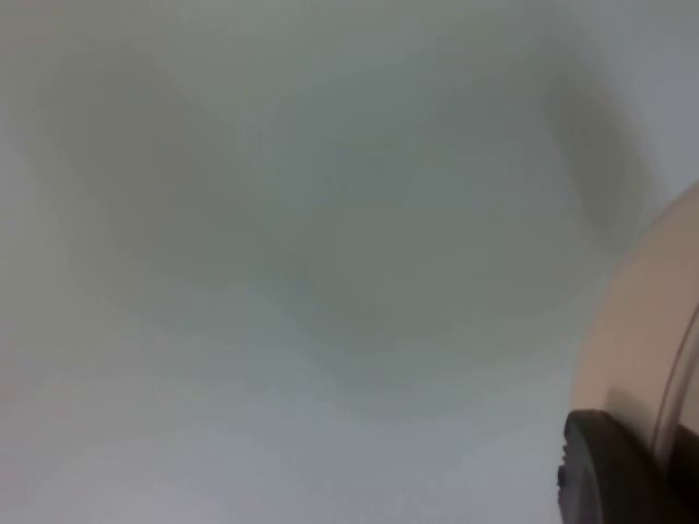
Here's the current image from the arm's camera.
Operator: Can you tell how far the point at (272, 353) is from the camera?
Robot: approximately 27.4 cm
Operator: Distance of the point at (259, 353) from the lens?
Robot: approximately 27.4 cm
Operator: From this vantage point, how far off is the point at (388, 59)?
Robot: approximately 26.4 cm
